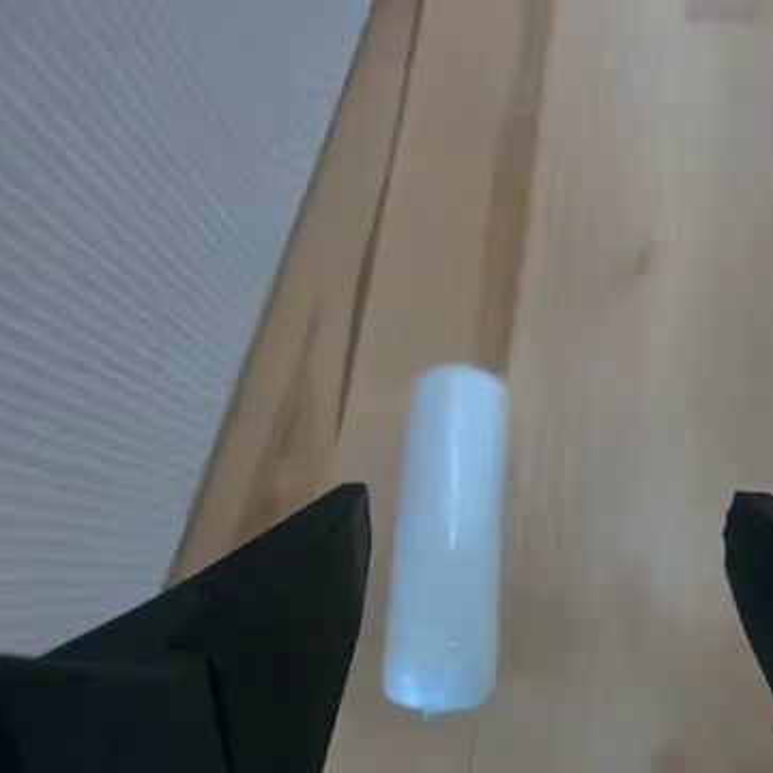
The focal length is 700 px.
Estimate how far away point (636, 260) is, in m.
0.22
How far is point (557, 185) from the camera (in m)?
0.23
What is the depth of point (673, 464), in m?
0.20
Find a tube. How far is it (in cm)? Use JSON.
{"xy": [445, 535], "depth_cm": 18.4}
